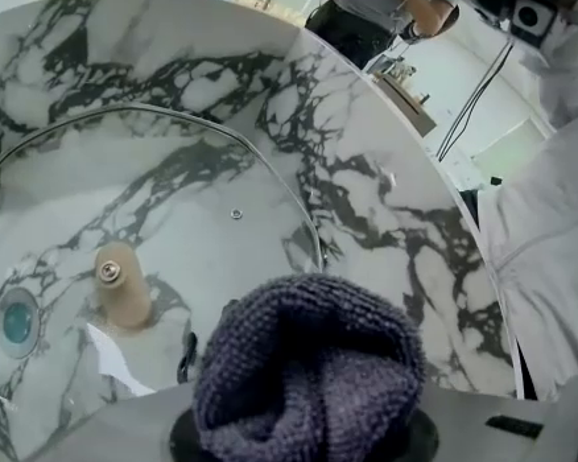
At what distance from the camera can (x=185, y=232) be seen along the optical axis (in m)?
0.18

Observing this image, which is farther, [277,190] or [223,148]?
[223,148]

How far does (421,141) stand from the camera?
0.09 metres

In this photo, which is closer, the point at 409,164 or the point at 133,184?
the point at 409,164

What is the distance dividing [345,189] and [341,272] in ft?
0.20

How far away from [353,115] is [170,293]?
0.640ft

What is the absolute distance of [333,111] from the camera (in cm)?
14.2

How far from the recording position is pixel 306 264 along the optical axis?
184mm

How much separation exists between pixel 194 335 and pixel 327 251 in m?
0.13

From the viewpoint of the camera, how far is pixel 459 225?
7.7 centimetres

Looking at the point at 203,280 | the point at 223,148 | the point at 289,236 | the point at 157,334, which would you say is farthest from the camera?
the point at 223,148

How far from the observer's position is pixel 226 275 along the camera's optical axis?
0.18 meters

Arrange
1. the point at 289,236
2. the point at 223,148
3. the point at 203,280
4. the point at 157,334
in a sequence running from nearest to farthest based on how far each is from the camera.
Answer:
the point at 157,334 < the point at 203,280 < the point at 289,236 < the point at 223,148

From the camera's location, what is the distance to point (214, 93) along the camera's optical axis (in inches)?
7.97

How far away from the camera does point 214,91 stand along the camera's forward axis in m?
0.20

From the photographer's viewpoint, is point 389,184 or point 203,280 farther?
point 203,280

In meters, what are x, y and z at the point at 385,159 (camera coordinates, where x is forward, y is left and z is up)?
(0.110, -0.056, 0.044)

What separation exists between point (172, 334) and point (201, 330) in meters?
0.02

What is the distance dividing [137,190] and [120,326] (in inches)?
5.19

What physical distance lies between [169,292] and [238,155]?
18.8 cm

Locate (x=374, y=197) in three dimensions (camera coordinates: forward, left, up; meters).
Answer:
(0.119, -0.052, 0.022)

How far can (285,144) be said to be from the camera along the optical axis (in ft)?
0.65

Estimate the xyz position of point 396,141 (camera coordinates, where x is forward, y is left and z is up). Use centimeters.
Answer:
(10.3, -6.0, 5.2)
